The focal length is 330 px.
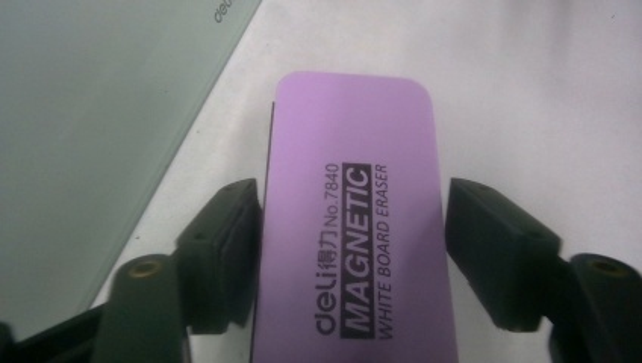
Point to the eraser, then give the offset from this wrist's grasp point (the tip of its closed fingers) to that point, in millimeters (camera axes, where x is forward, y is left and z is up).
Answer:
[355,227], offset (-35, 1, -4)

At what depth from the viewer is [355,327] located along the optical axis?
0.072 m

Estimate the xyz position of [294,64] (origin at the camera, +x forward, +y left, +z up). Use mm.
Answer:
(140, 11, 50)

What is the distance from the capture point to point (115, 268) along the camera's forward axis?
4.23 inches

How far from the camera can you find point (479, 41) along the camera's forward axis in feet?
0.503

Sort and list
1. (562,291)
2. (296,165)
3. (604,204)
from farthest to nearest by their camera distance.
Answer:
(604,204) > (296,165) > (562,291)

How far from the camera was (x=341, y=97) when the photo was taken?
0.090m

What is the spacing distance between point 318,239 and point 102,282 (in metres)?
0.077

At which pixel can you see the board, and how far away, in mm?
(91, 112), 92 mm

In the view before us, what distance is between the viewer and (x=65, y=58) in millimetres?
84

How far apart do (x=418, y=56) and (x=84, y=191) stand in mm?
137

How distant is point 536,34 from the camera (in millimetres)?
159

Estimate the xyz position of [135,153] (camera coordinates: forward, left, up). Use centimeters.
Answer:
(10.7, 6.1, 0.9)

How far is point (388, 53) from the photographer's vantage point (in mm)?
146

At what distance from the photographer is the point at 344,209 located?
0.263ft

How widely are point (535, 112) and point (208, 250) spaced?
0.147m

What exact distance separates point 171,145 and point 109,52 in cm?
3.6

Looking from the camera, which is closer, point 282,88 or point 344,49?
point 282,88

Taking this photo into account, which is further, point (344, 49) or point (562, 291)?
point (344, 49)
